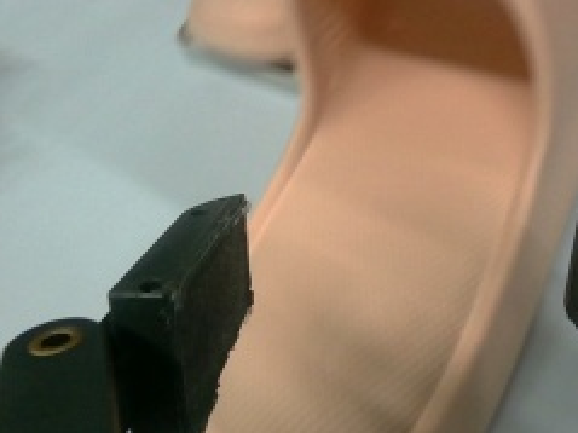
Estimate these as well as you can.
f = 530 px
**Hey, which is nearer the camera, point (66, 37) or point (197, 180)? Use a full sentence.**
When point (66, 37) and point (197, 180) are compared by distance to the camera, the closer is point (197, 180).

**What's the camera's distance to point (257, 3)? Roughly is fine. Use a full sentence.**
Point (257, 3) is at a depth of 25 centimetres.

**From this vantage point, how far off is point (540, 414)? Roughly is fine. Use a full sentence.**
Looking through the camera, point (540, 414) is about 14 centimetres away.

